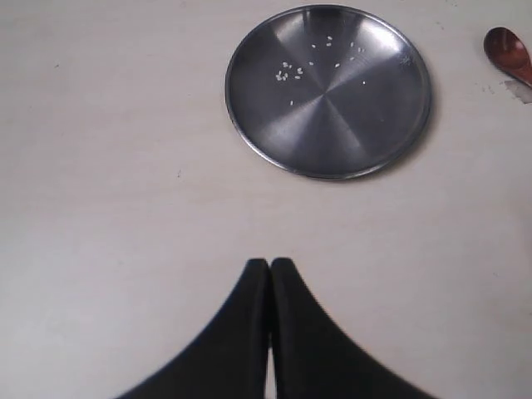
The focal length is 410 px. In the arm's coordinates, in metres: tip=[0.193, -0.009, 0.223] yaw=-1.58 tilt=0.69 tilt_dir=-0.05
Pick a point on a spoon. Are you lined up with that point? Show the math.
Spoon: pixel (504, 50)
Where the gripper would land if lowered vertically: (255, 310)
Error right in the image ~ 0.257 m
Error up in the image ~ 0.261 m
Image right, in the arm's axes = (cos(yaw), sin(yaw)) = (cos(-1.58), sin(-1.58)) = (-0.009, -1.000)
Image up, in the arm's axes = (-sin(yaw), cos(yaw)) = (1.000, -0.009)
Move = error right * image right + error up * image up = 0.257 * (-0.009, -1.000) + 0.261 * (1.000, -0.009) = (0.259, -0.259) m
Target = tip + move = (0.193, -0.009) + (0.259, -0.259) = (0.452, -0.268) m
Length of the move = sqrt(0.259**2 + (-0.259)**2) = 0.366 m
Lined up (within 0.02 m)? 0.366 >= 0.02, so no
